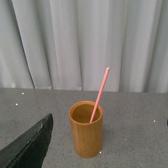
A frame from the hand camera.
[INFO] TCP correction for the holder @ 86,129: Left 30 millimeters, down 168 millimeters
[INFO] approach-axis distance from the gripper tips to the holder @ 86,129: 141 millimeters
